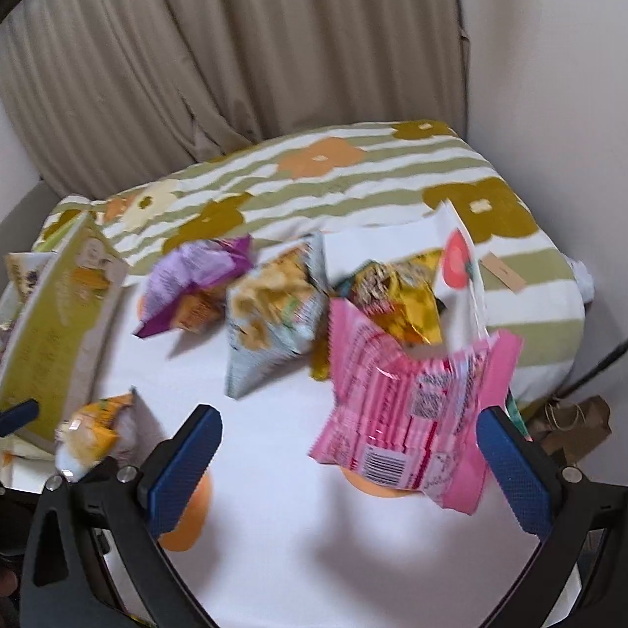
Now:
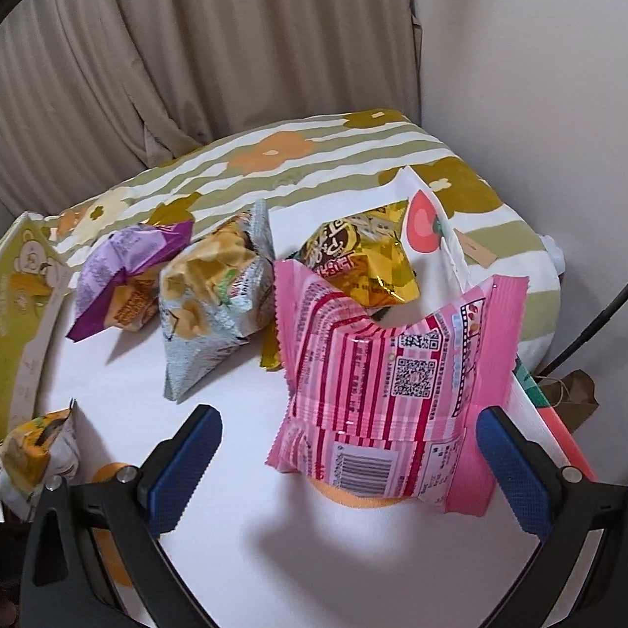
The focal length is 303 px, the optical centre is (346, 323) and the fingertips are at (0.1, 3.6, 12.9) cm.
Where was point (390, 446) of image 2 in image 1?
[406, 451]
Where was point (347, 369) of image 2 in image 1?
[381, 394]
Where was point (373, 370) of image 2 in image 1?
[400, 397]
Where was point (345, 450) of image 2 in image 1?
[373, 450]
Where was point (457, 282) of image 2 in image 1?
[476, 325]
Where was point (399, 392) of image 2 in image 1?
[416, 414]
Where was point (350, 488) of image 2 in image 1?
[373, 478]
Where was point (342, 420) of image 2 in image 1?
[374, 429]
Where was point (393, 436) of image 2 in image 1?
[409, 444]
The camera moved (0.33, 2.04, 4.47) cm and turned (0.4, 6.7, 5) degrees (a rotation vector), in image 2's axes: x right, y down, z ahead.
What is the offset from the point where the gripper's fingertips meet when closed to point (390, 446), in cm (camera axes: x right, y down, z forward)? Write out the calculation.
In image 1: (406, 451)
Lens distortion: small
Without the rotation = (406, 451) rotated by (-0.4, -6.7, -5) degrees = (381, 447)
Disparity in x = 381 - 390 = -9 px, too small to triangulate
Depth by eye ≈ 11.2 cm
Right of the camera ≈ 1.7 cm
Down from the camera ≈ 4.9 cm
From the fingertips = (right, down, depth) - fingertips = (1.7, 4.9, 11.2) - (0.1, 3.6, 12.9) = (1.6, 1.3, -1.7) cm
Between the fingers? yes
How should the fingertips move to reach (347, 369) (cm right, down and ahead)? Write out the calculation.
In image 1: (381, 394)
Lens distortion: small
Without the rotation = (381, 394) rotated by (-0.4, -6.7, -5) degrees = (352, 394)
Disparity in y = 394 - 369 = 25 px
Pixels from centre = 394 - 323 = 71 px
Depth = (focal length × move down - pixels from centre × move ahead) / disparity = (303 × 2.04 - 71 × 4.47) / 25 = (618.12 - 317.37) / 25 = 300.75 / 25 = 12.0 cm
Right of the camera = (x - centre x) × depth / focal length = (347 - 346) × 12.0 / 303 = 0.0 cm
Down from the camera = (y - centre y) × depth / focal length = (369 - 323) × 12.0 / 303 = 1.8 cm
From the fingertips = (right, down, depth) - fingertips = (0.0, 1.8, 12.0) - (0.1, 3.6, 12.9) = (-0.1, -1.8, -0.9) cm
Between the fingers? no
